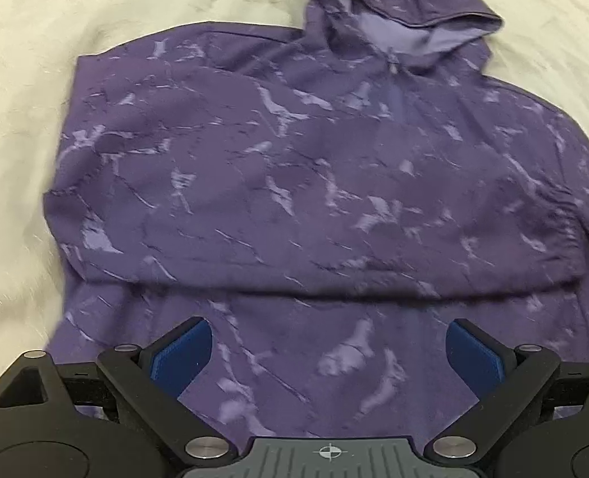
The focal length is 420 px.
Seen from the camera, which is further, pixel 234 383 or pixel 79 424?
pixel 234 383

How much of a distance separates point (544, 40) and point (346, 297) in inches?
17.46

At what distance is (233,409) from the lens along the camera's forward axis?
7.34 inches

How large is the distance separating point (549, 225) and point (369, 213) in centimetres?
13.9

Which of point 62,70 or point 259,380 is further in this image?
point 62,70

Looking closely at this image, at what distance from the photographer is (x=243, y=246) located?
8.48 inches

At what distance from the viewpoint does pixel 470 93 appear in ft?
1.006

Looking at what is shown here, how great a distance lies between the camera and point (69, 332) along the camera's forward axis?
18.1 cm

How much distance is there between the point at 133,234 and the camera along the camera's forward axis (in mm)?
207

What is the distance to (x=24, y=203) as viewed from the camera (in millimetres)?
220

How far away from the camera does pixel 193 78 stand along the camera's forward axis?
0.259 metres

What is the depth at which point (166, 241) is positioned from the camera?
20.8 cm

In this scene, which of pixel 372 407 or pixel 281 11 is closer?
pixel 372 407

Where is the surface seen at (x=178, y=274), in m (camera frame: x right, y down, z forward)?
(-0.057, 0.017, 0.203)

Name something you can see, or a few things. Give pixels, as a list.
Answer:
- purple marbled hoodie (312,169)

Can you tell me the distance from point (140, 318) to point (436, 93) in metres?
0.265

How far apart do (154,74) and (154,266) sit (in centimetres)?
13.5

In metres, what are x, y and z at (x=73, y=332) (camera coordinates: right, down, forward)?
(-0.109, 0.045, 0.182)
